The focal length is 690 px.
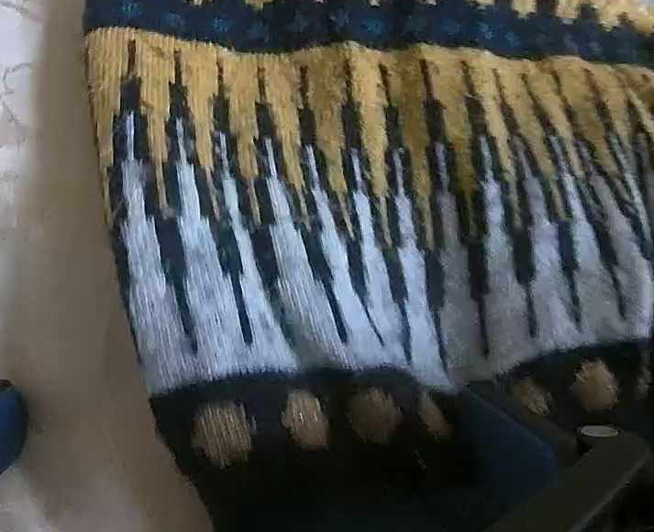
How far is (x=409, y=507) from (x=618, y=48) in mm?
152

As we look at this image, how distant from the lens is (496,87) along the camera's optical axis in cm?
17.6

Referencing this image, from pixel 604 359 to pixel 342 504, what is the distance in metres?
0.071

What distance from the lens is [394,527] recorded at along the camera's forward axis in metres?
0.125

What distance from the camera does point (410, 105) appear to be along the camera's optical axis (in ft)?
0.558

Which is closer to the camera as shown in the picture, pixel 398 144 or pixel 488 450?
pixel 488 450

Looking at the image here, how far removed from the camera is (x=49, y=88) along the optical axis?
153 mm

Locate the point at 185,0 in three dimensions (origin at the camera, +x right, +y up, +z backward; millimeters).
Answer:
(-36, 70, -169)

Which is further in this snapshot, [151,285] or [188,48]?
[188,48]

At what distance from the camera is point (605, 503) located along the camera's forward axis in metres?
0.079

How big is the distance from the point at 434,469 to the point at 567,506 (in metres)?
0.054

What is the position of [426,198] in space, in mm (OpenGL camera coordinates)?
(23, 16, -160)

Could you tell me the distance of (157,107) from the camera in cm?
14.9

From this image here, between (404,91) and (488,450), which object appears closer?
(488,450)

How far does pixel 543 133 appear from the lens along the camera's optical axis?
172 mm

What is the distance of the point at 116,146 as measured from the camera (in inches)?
5.61

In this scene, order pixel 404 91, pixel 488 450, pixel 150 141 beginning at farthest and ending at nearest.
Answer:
pixel 404 91
pixel 150 141
pixel 488 450

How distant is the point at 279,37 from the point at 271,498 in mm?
115

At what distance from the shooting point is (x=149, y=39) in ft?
0.517

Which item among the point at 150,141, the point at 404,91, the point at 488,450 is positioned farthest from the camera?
the point at 404,91

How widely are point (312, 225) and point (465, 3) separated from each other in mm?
90

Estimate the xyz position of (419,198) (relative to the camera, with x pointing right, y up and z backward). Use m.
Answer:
(0.022, 0.016, -0.160)

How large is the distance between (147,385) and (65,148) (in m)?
0.060
